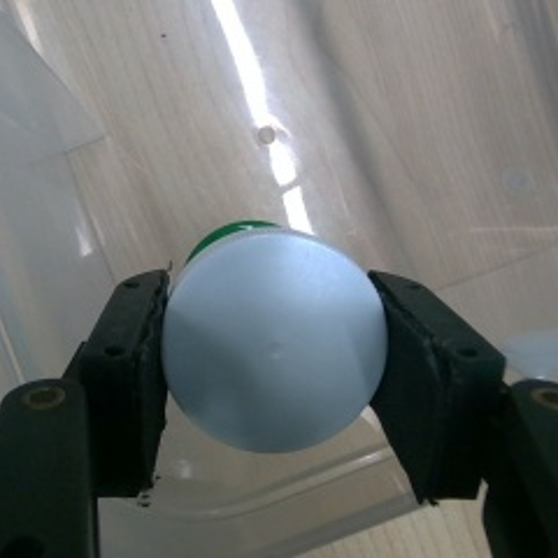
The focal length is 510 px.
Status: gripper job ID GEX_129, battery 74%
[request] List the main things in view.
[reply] Black gripper jaws, round pale-topped object, clear plastic container, wood-grain surface
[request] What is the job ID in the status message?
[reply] The job ID is GEX_129.
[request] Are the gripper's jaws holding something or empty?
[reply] The jaws are closed around an object with a round, pale top.
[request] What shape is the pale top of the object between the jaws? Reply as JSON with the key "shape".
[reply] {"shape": "round"}
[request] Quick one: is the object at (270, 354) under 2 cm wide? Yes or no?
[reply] no
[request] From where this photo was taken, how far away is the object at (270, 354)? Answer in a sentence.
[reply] The depth of the object at (270, 354) is 8.7 cm.
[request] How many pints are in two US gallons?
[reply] There are 16 US pints in two US gallons.
